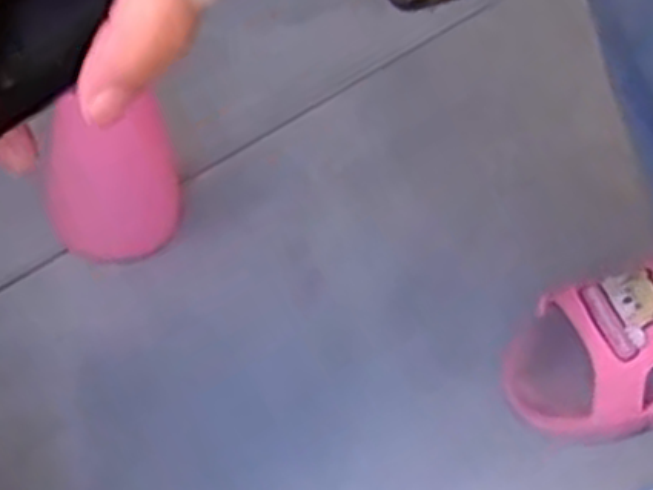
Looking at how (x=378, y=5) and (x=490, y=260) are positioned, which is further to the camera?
(x=378, y=5)

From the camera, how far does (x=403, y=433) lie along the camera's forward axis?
647mm

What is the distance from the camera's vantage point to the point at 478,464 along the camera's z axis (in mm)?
636

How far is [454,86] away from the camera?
88.1cm

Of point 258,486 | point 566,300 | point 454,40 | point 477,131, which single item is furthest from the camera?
point 454,40

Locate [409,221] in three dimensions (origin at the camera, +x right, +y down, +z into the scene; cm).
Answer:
(5.5, -1.5, 75.0)

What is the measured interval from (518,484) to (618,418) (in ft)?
0.23

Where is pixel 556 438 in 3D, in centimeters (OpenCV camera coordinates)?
(13.3, 11.1, 65.1)

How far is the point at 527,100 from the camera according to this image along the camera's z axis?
2.805 feet

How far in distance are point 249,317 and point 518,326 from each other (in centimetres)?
16.5

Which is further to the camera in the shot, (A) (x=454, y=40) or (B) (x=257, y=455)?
(A) (x=454, y=40)

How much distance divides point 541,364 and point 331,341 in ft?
0.41

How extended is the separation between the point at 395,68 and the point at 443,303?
0.924ft

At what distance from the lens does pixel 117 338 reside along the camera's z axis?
2.195 feet

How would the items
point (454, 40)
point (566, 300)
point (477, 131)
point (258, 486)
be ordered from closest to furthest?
point (258, 486), point (566, 300), point (477, 131), point (454, 40)

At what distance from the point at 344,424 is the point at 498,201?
20.5 centimetres

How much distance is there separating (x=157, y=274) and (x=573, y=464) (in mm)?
276

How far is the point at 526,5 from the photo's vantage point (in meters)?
1.02

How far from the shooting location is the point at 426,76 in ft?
2.98

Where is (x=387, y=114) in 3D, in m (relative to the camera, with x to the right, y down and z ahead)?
(0.047, -0.099, 0.847)

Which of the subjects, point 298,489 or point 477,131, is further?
point 477,131

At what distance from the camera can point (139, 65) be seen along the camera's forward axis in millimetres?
270

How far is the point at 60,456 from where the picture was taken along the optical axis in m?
0.61
